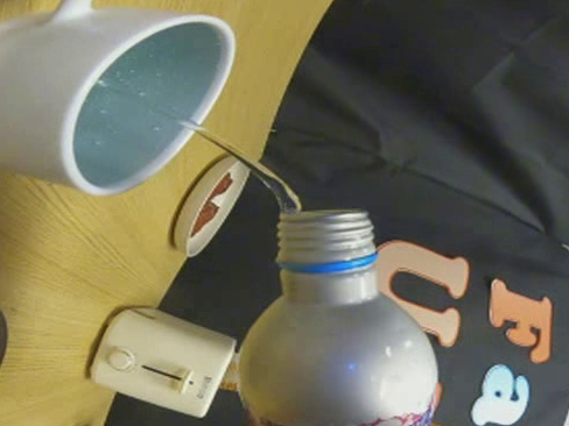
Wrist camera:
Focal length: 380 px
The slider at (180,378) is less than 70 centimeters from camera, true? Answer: yes
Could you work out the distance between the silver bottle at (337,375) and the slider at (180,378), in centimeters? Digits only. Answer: 39.9
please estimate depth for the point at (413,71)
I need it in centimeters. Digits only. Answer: 66.9
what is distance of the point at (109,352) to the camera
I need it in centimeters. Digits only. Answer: 38.7
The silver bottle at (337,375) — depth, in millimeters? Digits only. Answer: 88
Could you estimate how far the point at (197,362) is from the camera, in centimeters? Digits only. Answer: 42.3
